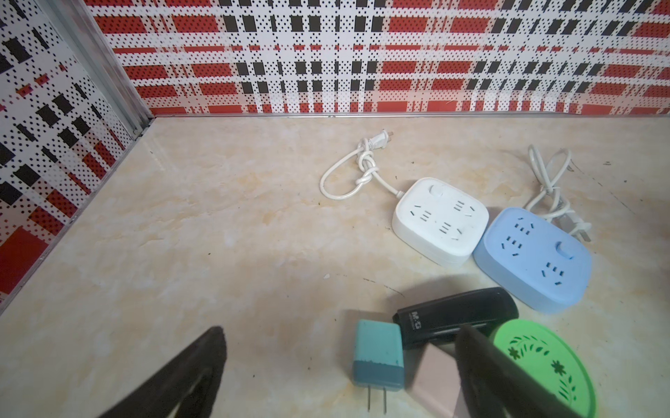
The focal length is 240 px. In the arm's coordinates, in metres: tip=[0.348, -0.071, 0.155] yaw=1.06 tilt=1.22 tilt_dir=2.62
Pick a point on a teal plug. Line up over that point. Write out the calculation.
Teal plug: at (377, 354)
Where the gripper would land: (335, 394)
Gap right in the image ≈ 0.035 m
Gap up in the image ≈ 0.022 m
Image right, in the arm's axes = (cos(yaw), sin(yaw)) = (cos(1.06), sin(1.06)) = (0.489, 0.872)
Image up, in the arm's axes = (-sin(yaw), cos(yaw)) = (-0.872, 0.489)
Move = gap right × image right + gap up × image up = 0.035 × (0.489, 0.872) + 0.022 × (-0.872, 0.489) = (-0.002, 0.041) m
New position = tip + move = (0.348, -0.071) + (-0.002, 0.041) = (0.346, -0.030) m
Distance to move = √((-0.002)² + 0.041²) = 0.041 m
Lined up to begin with (within 0.02 m)? 0.041 ≥ 0.02, so no
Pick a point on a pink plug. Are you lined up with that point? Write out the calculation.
Pink plug: at (434, 380)
Where the gripper would land: (335, 394)
Gap right in the image ≈ 0.079 m
Gap up in the image ≈ 0.006 m
Image right, in the arm's axes = (cos(yaw), sin(yaw)) = (cos(1.06), sin(1.06)) = (0.489, 0.872)
Image up, in the arm's axes = (-sin(yaw), cos(yaw)) = (-0.872, 0.489)
Move = gap right × image right + gap up × image up = 0.079 × (0.489, 0.872) + 0.006 × (-0.872, 0.489) = (0.033, 0.072) m
New position = tip + move = (0.348, -0.071) + (0.033, 0.072) = (0.381, 0.001) m
Distance to move = √(0.033² + 0.072²) = 0.079 m
Lined up (within 0.02 m)? 0.079 ≥ 0.02, so no
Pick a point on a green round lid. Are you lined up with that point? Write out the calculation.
Green round lid: at (543, 361)
Where the gripper would land: (335, 394)
Gap right in the image ≈ 0.157 m
Gap up in the image ≈ 0.011 m
Image right, in the arm's axes = (cos(yaw), sin(yaw)) = (cos(1.06), sin(1.06)) = (0.489, 0.872)
Image up, in the arm's axes = (-sin(yaw), cos(yaw)) = (-0.872, 0.489)
Move = gap right × image right + gap up × image up = 0.157 × (0.489, 0.872) + 0.011 × (-0.872, 0.489) = (0.067, 0.142) m
New position = tip + move = (0.348, -0.071) + (0.067, 0.142) = (0.415, 0.071) m
Distance to move = √(0.067² + 0.142²) = 0.157 m
Lined up (within 0.02 m)? 0.157 ≥ 0.02, so no
